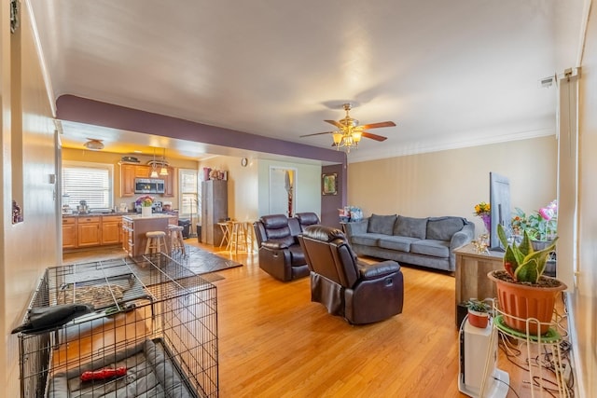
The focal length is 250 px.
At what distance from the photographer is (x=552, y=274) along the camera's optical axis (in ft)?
9.51

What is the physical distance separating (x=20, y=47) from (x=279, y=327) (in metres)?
2.68

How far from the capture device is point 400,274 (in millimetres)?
2760

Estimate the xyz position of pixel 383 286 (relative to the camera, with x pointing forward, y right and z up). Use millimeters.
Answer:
(2623, 881, -905)

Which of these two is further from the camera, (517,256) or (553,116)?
(553,116)

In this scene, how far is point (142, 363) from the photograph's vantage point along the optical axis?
73.9 inches

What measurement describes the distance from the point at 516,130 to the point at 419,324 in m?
3.83

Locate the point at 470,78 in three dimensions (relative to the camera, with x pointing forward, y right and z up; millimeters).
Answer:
(2615, 1771, 1238)

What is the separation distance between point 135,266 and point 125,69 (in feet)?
10.3

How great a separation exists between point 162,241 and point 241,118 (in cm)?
315

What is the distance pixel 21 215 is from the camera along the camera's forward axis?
1.17 metres

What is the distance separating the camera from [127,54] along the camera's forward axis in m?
2.17

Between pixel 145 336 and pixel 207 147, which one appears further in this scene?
pixel 207 147

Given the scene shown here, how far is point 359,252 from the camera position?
548 centimetres

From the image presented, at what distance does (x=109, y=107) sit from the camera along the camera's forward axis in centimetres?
325

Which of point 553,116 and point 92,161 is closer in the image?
point 553,116

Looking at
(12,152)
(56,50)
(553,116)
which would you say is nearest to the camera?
(12,152)

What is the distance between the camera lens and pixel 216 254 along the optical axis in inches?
222

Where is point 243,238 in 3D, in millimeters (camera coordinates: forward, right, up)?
(6207, -1332, -957)

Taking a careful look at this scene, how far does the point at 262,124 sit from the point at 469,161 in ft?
13.0

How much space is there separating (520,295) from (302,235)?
2.01m

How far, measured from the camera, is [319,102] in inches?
128

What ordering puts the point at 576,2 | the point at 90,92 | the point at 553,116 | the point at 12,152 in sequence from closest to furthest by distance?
the point at 12,152
the point at 576,2
the point at 90,92
the point at 553,116
